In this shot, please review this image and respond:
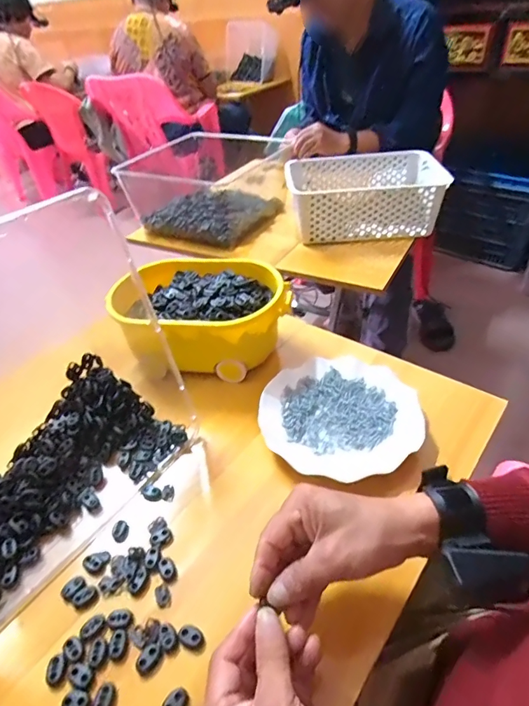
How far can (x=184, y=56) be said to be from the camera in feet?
6.702

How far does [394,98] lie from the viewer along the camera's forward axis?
4.421ft

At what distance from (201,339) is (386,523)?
32.2 cm

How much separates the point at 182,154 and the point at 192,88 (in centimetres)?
34.8

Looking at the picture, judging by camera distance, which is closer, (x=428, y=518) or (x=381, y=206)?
(x=428, y=518)

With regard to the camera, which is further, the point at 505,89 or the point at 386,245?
the point at 505,89

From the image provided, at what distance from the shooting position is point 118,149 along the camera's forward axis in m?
2.255

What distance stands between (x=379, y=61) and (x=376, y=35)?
0.065 m

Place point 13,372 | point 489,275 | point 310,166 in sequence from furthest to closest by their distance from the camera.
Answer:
point 489,275
point 310,166
point 13,372

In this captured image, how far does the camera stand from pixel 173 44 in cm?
199.8

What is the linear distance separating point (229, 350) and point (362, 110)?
1.195 m

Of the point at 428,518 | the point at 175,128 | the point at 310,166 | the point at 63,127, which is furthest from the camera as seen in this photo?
the point at 63,127

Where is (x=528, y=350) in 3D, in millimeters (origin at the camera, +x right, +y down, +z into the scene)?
(886, -10, 1466)

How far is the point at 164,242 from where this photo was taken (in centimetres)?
96.8

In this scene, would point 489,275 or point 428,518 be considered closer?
point 428,518

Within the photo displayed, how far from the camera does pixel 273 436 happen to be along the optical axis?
19.61 inches

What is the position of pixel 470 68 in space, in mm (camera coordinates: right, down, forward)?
(685, -945, 1452)

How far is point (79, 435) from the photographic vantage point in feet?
1.675

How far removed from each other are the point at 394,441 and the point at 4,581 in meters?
0.412

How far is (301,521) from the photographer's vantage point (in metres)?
0.327

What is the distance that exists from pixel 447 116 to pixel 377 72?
0.291 m

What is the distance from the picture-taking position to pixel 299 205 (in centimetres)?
84.4

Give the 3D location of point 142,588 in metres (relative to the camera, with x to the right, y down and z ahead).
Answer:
(-0.112, 0.216, 0.402)
